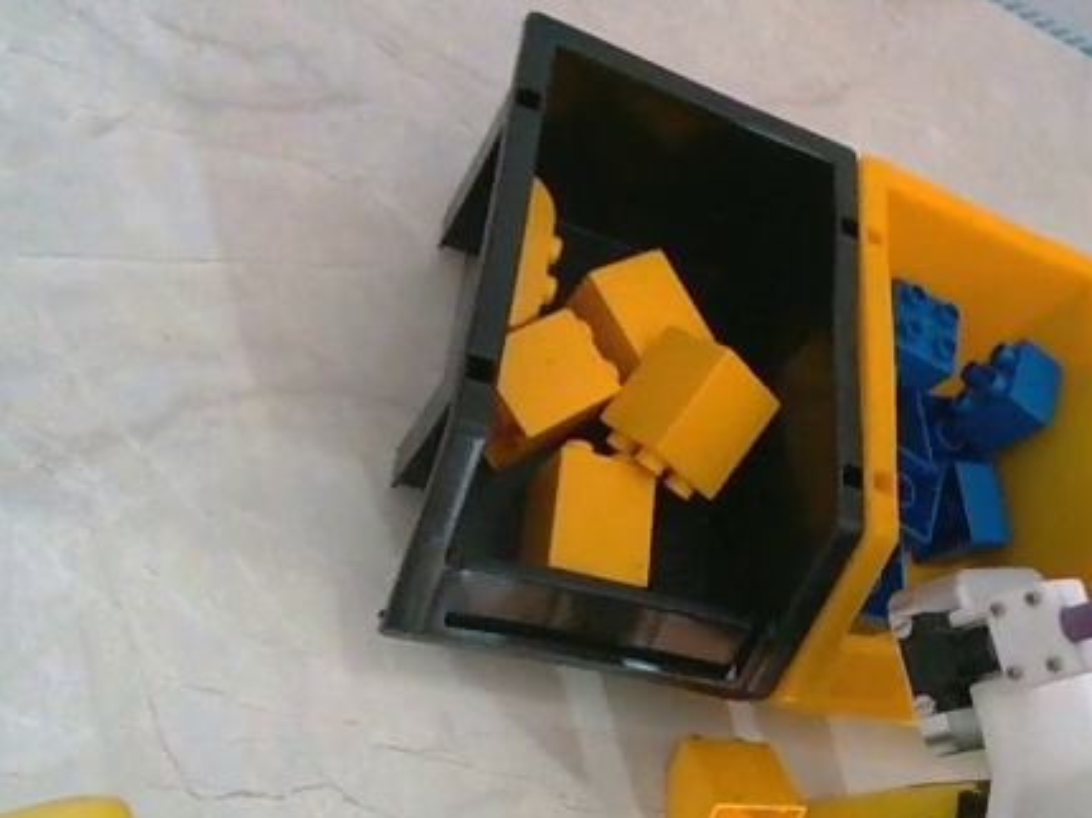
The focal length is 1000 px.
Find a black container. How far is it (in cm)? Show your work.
Position in the image: (651, 161)
Edges: (597, 666), (703, 89)
Apparent size = sqrt((703 - 597)**2 + (666 - 89)**2) = 587 px
Physical size ~ 18.2 cm
Depth = focal length * physical size / apparent size = 1000 * 18.2 / 587 = 31.0 cm
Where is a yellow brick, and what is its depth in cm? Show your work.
Position in the image: (689, 415)
Edges: (648, 469), (734, 353)
Apparent size = sqrt((734 - 648)**2 + (469 - 353)**2) = 144 px
Physical size ~ 4.4 cm
Depth = focal length * physical size / apparent size = 1000 * 4.4 / 144 = 30.6 cm
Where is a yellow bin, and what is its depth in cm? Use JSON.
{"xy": [1072, 481], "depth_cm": 36.3}
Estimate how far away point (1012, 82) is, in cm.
54.1
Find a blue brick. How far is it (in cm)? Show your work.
Position in the image: (928, 321)
Edges: (926, 293), (926, 389)
Apparent size = 389 - 293 = 96 px
Physical size ~ 3.7 cm
Depth = focal length * physical size / apparent size = 1000 * 3.7 / 96 = 38.5 cm
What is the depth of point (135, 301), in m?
0.294
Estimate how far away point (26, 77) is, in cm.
30.3
